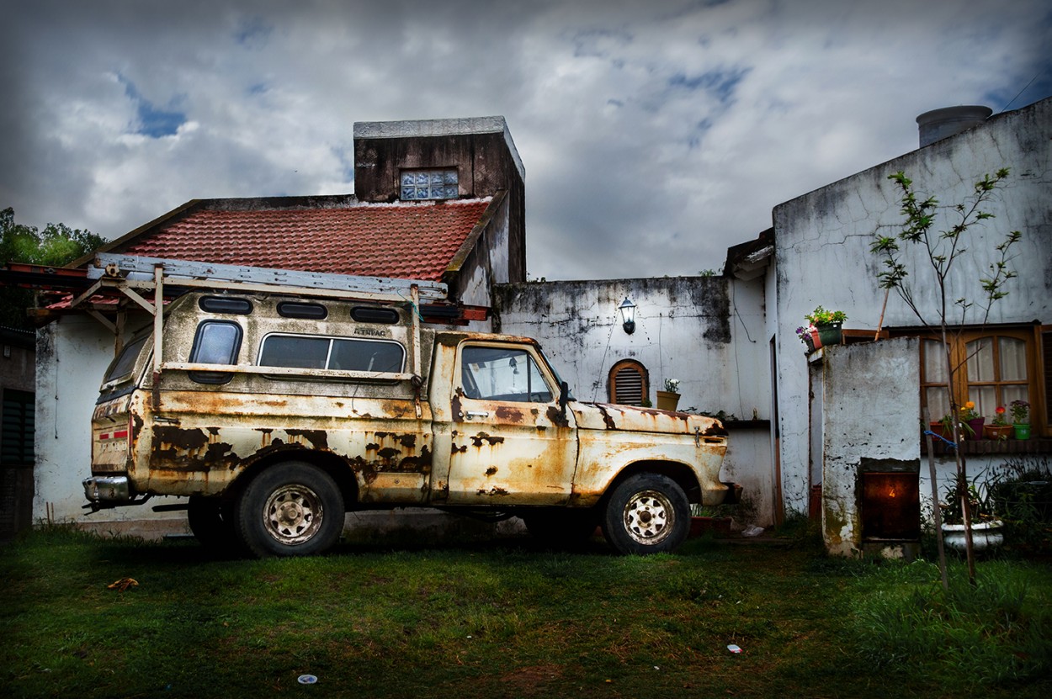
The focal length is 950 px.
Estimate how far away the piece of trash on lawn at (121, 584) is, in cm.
652.7
